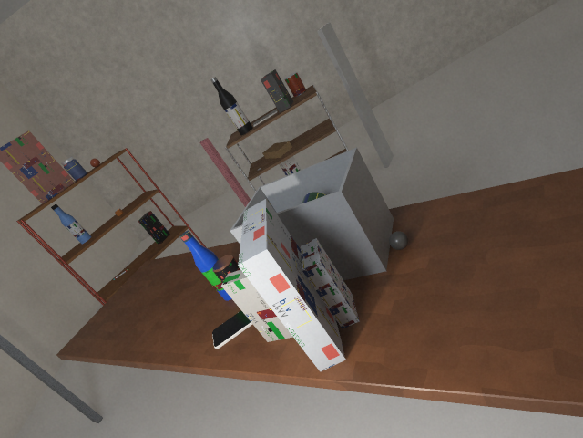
camera distance: the box seen at column 288, row 285 less than the ball seen at column 398, row 240? True or false? True.
Can you tell how much farther the camera is from the bottle seen at column 204, row 262 than from the spot at pixel column 403, row 390? Tell me briefly. 445 mm more distance.
How do the spot at pixel column 354, row 251 and the spot at pixel column 394, row 339 compare, which is closer to the camera? Tell me briefly. Pretty sure it's the spot at pixel column 394, row 339.
Tell me the distance from the viewpoint to the spot at pixel column 349, row 229. Tell me briefly. Its depth is about 811 mm.
What's nearer the camera in this picture, the spot at pixel column 270, row 161 or the spot at pixel column 332, row 385? Tell me briefly. The spot at pixel column 332, row 385 is closer to the camera.
